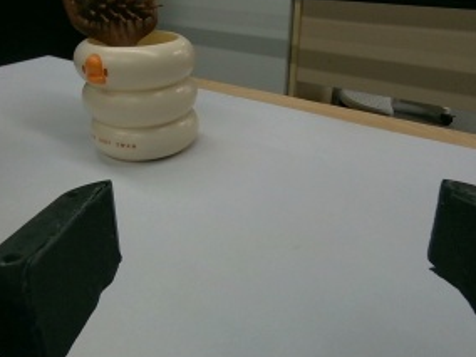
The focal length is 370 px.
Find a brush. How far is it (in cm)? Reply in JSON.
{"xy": [109, 7], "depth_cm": 30.6}
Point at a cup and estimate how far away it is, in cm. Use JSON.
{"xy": [139, 99], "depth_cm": 29.9}
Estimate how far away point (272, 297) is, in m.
0.201
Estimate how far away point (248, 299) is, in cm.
20.0
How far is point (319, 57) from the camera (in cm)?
147.5
